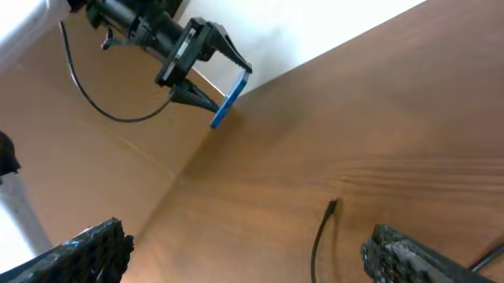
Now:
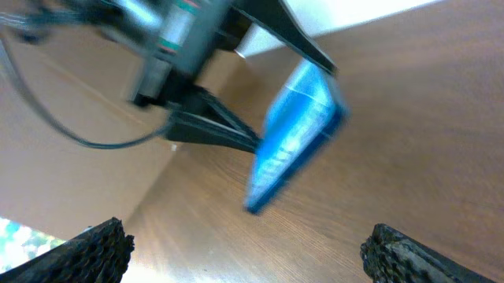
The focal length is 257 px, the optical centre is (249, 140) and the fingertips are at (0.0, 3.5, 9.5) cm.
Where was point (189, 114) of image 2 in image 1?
[182, 89]
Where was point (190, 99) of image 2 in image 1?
[183, 85]
